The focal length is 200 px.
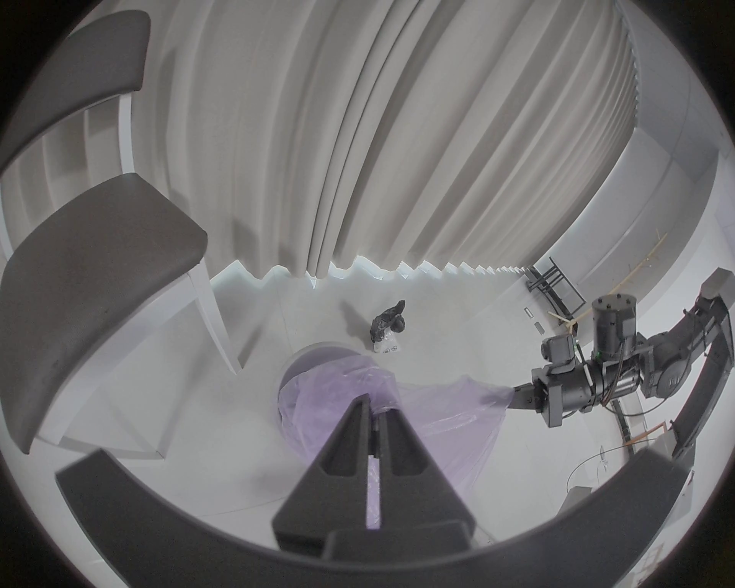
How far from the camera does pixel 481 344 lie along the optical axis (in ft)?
3.06

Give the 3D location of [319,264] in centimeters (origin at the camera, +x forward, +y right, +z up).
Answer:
(72.4, -17.3, 11.5)

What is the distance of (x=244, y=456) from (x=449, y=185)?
1.06 meters

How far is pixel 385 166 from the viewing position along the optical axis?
1.812 ft

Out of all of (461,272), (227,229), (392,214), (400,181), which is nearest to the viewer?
(227,229)

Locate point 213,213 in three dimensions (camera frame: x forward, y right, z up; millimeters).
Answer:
(465, -449, 238)

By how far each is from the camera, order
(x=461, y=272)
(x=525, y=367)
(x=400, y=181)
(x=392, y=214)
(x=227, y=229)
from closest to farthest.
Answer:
(x=227, y=229), (x=400, y=181), (x=392, y=214), (x=525, y=367), (x=461, y=272)

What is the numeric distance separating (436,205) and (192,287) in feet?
2.65

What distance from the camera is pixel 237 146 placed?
1.255 ft

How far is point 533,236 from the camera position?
147.7cm

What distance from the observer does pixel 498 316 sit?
3.930ft

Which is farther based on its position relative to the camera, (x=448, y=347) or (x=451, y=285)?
(x=451, y=285)

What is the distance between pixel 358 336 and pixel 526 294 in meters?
2.00

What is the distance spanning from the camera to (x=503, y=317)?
1215 mm

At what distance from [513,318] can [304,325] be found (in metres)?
1.46

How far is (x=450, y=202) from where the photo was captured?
0.78 meters

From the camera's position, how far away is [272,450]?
0.38 metres

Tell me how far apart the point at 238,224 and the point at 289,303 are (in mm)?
321

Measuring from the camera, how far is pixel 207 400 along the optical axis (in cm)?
39.1

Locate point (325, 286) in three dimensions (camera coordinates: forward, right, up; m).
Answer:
(0.802, -0.165, 0.033)

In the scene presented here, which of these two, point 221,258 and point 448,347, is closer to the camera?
point 221,258

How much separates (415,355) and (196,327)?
0.77 metres

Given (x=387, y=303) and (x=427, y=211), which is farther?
(x=387, y=303)
